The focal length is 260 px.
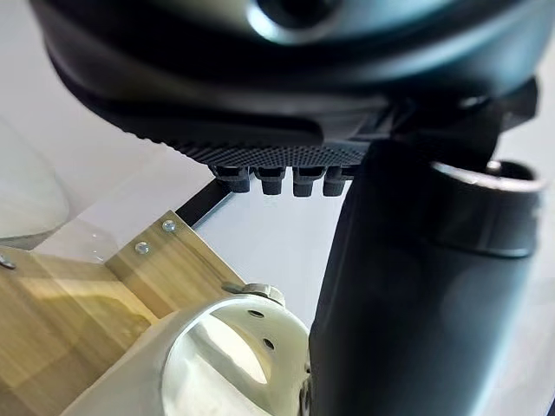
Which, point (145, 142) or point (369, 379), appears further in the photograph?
point (145, 142)

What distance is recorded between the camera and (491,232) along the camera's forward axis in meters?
0.045

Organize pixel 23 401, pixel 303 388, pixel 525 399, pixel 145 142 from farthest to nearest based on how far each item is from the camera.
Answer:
pixel 145 142
pixel 525 399
pixel 303 388
pixel 23 401

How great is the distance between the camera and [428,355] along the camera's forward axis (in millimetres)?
46

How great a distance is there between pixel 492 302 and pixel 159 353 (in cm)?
11.3

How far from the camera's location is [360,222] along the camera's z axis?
0.057 m

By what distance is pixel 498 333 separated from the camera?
0.051 meters

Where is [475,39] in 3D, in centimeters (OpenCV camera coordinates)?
(2.6, -2.5, 3.5)

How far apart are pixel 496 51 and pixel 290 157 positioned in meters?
0.047

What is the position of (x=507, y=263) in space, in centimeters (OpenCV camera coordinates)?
(3.9, 0.8, 4.6)

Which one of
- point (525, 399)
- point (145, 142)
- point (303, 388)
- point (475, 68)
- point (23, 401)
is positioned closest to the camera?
point (475, 68)

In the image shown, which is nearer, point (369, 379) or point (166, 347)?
point (369, 379)

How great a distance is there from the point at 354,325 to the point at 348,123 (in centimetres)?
4.3

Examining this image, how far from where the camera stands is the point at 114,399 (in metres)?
0.092

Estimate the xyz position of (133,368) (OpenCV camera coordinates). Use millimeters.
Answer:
(-61, 59, 102)

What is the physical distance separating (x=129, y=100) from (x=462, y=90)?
57 mm

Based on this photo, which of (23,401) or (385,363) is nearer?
(385,363)

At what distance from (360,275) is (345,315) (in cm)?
1.0

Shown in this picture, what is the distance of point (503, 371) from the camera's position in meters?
0.331

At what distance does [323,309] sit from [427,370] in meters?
0.027

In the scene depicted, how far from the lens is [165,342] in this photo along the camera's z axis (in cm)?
11.1

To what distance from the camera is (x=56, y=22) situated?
3.6 cm

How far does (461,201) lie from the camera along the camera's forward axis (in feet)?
0.152
